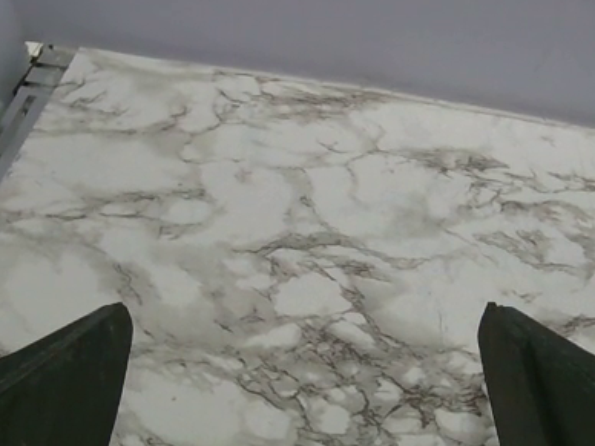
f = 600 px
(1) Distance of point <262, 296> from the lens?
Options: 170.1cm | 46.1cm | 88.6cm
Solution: 46.1cm
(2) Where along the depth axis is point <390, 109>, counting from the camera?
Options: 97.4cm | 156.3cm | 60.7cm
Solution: 60.7cm
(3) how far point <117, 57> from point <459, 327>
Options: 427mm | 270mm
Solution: 427mm
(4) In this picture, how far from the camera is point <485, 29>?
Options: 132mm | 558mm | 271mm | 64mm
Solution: 558mm
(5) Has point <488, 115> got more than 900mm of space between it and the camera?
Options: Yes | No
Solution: No
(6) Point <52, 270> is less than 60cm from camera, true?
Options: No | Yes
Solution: Yes
